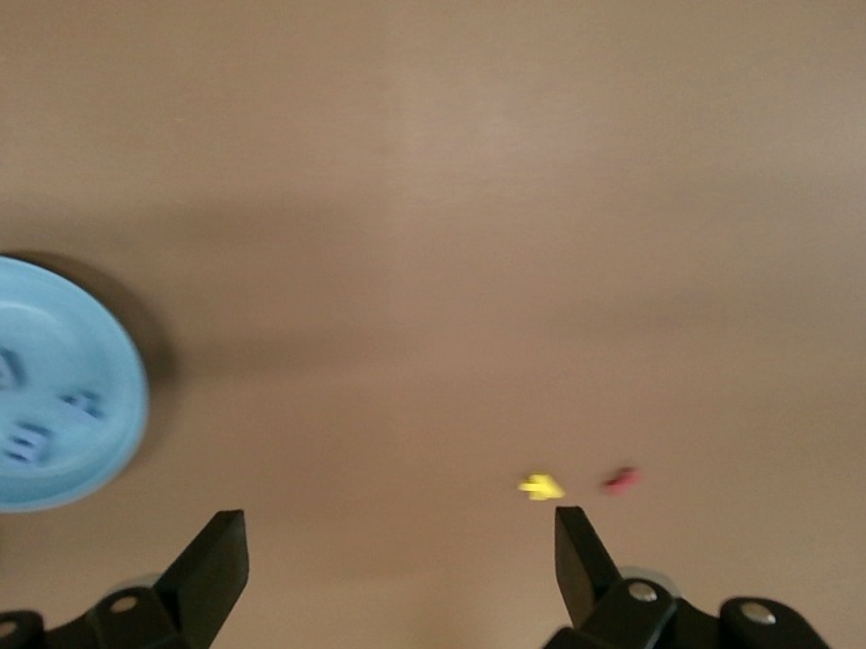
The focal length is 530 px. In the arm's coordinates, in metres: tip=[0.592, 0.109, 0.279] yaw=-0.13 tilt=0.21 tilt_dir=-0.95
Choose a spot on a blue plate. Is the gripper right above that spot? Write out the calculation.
Blue plate: pixel (68, 325)
Where the gripper would land: (370, 309)
Error right in the image ≈ -0.228 m
Error up in the image ≈ 0.000 m
Image right, in the arm's axes = (cos(yaw), sin(yaw)) = (cos(-0.13), sin(-0.13)) = (0.992, -0.130)
Image up, in the arm's axes = (-sin(yaw), cos(yaw)) = (0.130, 0.992)
Move = error right × image right + error up × image up = -0.228 × (0.992, -0.130) + 0.000 × (0.130, 0.992) = (-0.226, 0.030) m
Target = tip + move = (0.592, 0.109) + (-0.226, 0.030) = (0.366, 0.139) m
Distance to move = √((-0.226)² + 0.030²) = 0.228 m
Lined up (within 0.02 m)? 0.228 ≥ 0.02, so no
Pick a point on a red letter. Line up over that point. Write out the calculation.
Red letter: pixel (623, 480)
Where the gripper would land: (370, 309)
Error right in the image ≈ 0.244 m
Error up in the image ≈ -0.188 m
Image right, in the arm's axes = (cos(yaw), sin(yaw)) = (cos(-0.13), sin(-0.13)) = (0.992, -0.130)
Image up, in the arm's axes = (-sin(yaw), cos(yaw)) = (0.130, 0.992)
Move = error right × image right + error up × image up = 0.244 × (0.992, -0.130) + (-0.188) × (0.130, 0.992) = (0.218, -0.218) m
Target = tip + move = (0.592, 0.109) + (0.218, -0.218) = (0.810, -0.109) m
Distance to move = √(0.218² + (-0.218)²) = 0.308 m
Lined up to begin with (within 0.02 m)? 0.308 ≥ 0.02, so no
